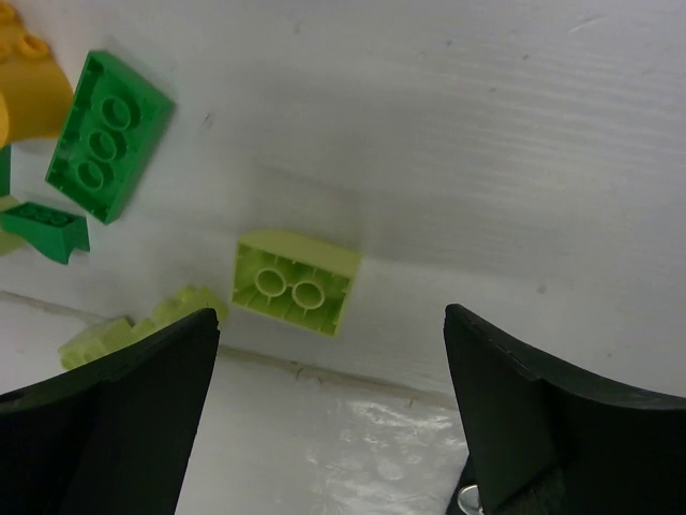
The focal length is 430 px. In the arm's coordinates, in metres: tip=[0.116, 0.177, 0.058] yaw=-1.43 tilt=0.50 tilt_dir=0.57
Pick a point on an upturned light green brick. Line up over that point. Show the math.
Upturned light green brick: at (295, 284)
Where the gripper would land: (343, 288)
Gap right in the picture: about -0.018 m
Gap up in the picture: about 0.002 m
Picture right, in the arm's axes = (cos(yaw), sin(yaw)) = (cos(-1.43), sin(-1.43)) = (0.140, -0.990)
Picture up, in the arm's axes = (-sin(yaw), cos(yaw)) = (0.990, 0.140)
Move = gap right * picture right + gap up * picture up = -0.018 * (0.140, -0.990) + 0.002 * (0.990, 0.140) = (-0.001, 0.018) m
New position = tip + move = (0.116, 0.177) + (-0.001, 0.018) = (0.115, 0.195) m
Length of the move = sqrt((-0.001)^2 + 0.018^2) = 0.018 m
Lined up to begin with (within 0.02 m)? 0.018 < 0.02, so yes
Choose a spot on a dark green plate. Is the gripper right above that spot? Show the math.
Dark green plate: at (108, 135)
Where the gripper would land: (343, 288)
Gap right in the picture: about -0.094 m
Gap up in the picture: about 0.057 m
Picture right, in the arm's axes = (cos(yaw), sin(yaw)) = (cos(-1.43), sin(-1.43)) = (0.140, -0.990)
Picture up, in the arm's axes = (-sin(yaw), cos(yaw)) = (0.990, 0.140)
Move = gap right * picture right + gap up * picture up = -0.094 * (0.140, -0.990) + 0.057 * (0.990, 0.140) = (0.043, 0.101) m
New position = tip + move = (0.116, 0.177) + (0.043, 0.101) = (0.159, 0.278) m
Length of the move = sqrt(0.043^2 + 0.101^2) = 0.110 m
Lined up (within 0.02 m)? 0.110 >= 0.02, so no
